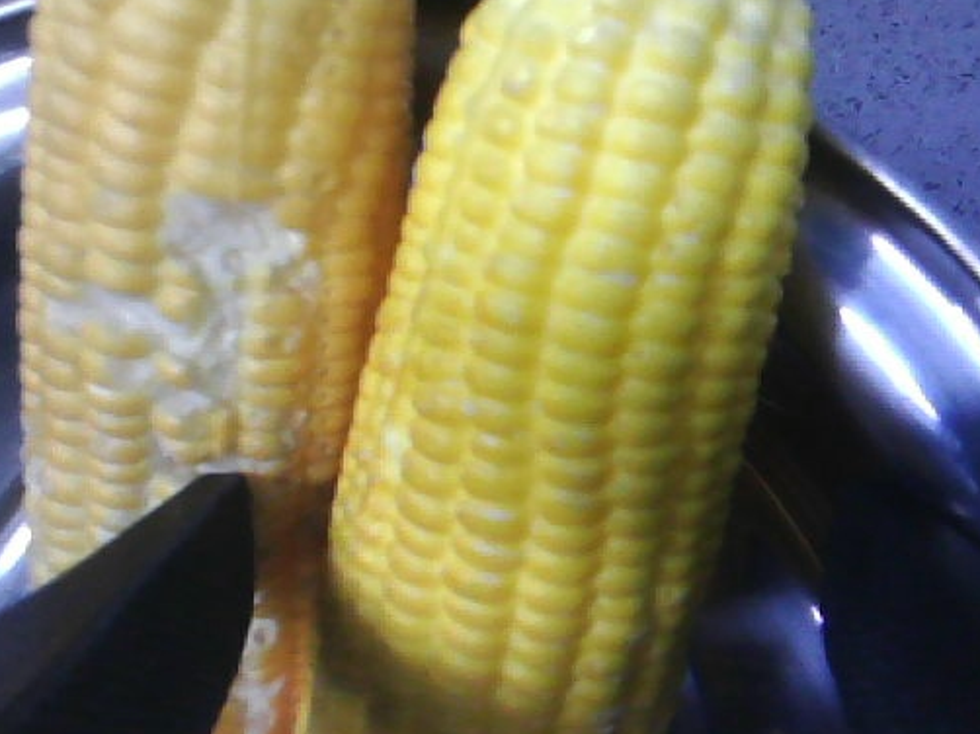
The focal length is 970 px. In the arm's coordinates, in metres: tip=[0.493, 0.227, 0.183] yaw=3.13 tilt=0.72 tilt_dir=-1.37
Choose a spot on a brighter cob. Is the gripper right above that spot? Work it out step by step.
Brighter cob: pixel (592, 358)
Going straight down, the gripper lands at: (554, 548)
Error right in the picture ≈ 0.009 m
Error up in the picture ≈ 0.015 m
Picture right, in the arm's axes = (cos(yaw), sin(yaw)) = (cos(3.13), sin(3.13)) = (-1.000, 0.012)
Picture up, in the arm's axes = (-sin(yaw), cos(yaw)) = (-0.012, -1.000)
Move = error right * picture right + error up * picture up = 0.009 * (-1.000, 0.012) + 0.015 * (-0.012, -1.000) = (-0.009, -0.015) m
Target = tip + move = (0.493, 0.227) + (-0.009, -0.015) = (0.484, 0.212) m
Distance to move = sqrt((-0.009)^2 + (-0.015)^2) = 0.017 m
Lined up (within 0.02 m)? 0.017 < 0.02, so yes
